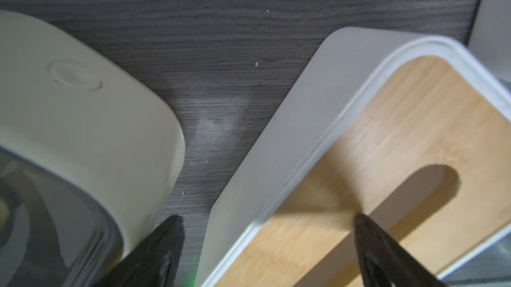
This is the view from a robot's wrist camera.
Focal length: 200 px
**Question:** Relative to my fingertips, how far to the side is the cream box seen at (x=66, y=117)? Roughly is fine. Answer in a sentence.
**Answer:** Measured sideways from the fingers, the position of the cream box seen at (x=66, y=117) is 69 mm to the left.

**Question:** Should the gripper go up or down in the onboard camera view so it's aimed squarely at the cream box seen at (x=66, y=117)? Answer in a sentence.
**Answer:** In the wrist camera frame, the gripper points at the cream box seen at (x=66, y=117) by going up.

